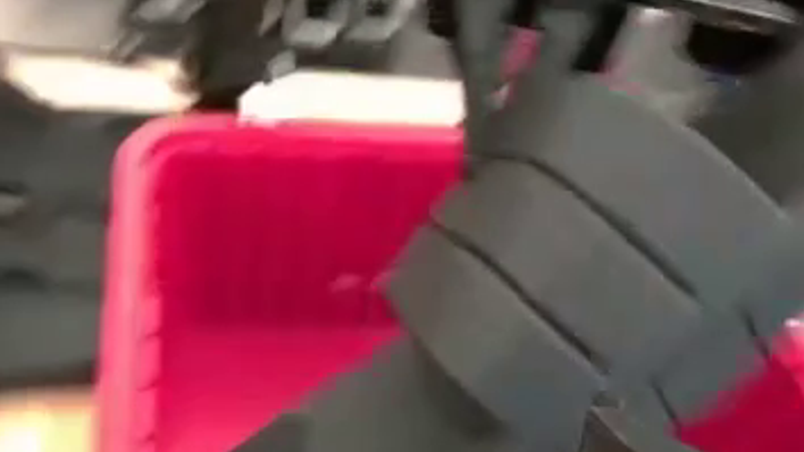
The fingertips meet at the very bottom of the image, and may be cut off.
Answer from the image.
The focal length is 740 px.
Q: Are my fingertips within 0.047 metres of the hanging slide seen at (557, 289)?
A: no
